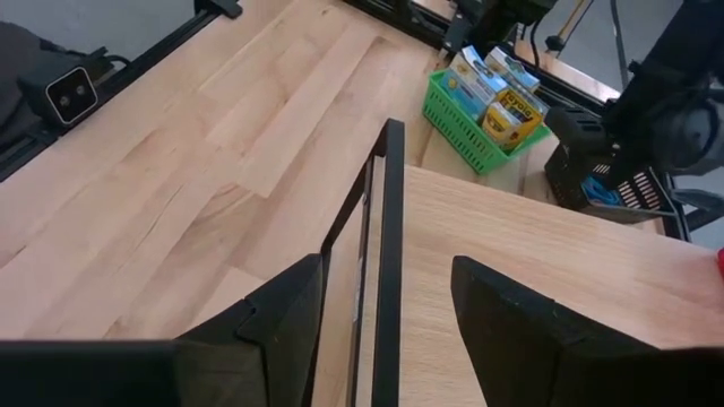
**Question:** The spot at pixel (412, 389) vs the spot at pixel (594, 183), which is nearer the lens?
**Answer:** The spot at pixel (412, 389).

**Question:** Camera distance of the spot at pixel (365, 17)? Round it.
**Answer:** 60cm.

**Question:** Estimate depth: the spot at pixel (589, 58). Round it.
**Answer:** 270cm.

